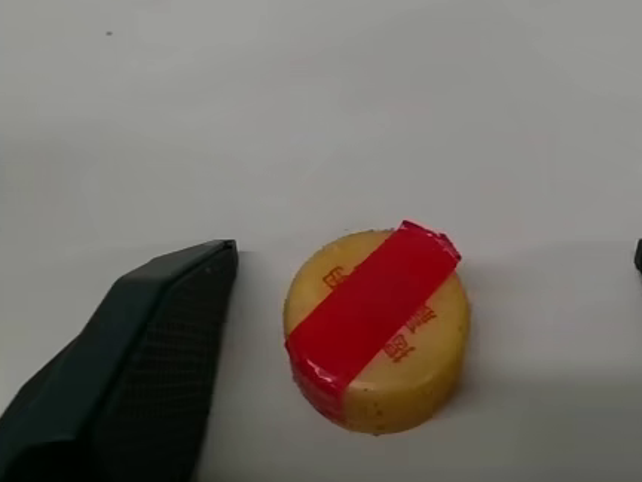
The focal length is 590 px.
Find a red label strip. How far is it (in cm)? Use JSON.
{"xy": [360, 316], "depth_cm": 8.2}
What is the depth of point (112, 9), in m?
0.16
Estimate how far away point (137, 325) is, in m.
0.07
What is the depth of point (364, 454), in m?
0.09
